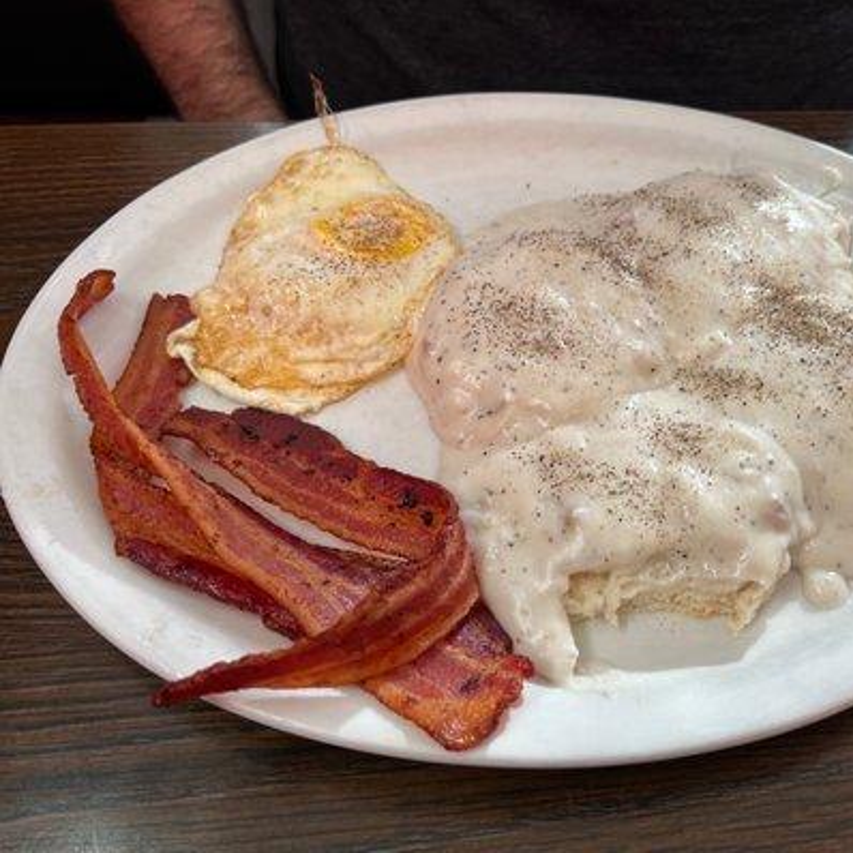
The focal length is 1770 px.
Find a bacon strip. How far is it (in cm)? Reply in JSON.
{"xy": [187, 556], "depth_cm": 49.9}
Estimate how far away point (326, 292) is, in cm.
58.6
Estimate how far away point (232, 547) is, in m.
0.49
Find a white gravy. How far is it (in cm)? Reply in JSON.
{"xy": [680, 399], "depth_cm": 54.5}
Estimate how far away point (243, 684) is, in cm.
45.7
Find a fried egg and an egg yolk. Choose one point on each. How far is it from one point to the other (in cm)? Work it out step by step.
Fried egg: pixel (316, 283), depth ≈ 58.7 cm
Egg yolk: pixel (376, 228), depth ≈ 60.8 cm
Gap in the image plane ≈ 2.7 cm
Depth gap = 60.8 − 58.7 = 2.1 cm
Distance = √(gap in the image plane² + depth gap²) = √(2.7² + 2.1²) = 3.4 cm
